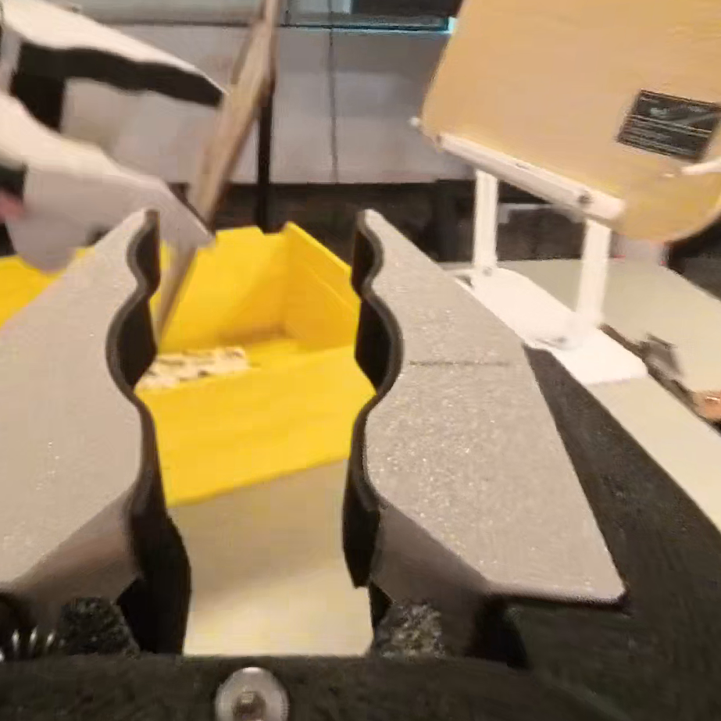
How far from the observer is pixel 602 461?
84 mm

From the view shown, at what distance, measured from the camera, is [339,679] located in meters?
0.06

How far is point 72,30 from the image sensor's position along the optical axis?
0.23 meters

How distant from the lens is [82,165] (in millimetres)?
185

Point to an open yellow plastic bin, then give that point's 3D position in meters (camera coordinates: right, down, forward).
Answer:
[279, 408], at (-0.057, 0.027, 0.407)

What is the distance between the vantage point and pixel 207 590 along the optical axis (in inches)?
14.54

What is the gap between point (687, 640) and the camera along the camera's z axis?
0.225ft

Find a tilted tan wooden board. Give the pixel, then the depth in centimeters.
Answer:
(644, 51), 48.4 centimeters
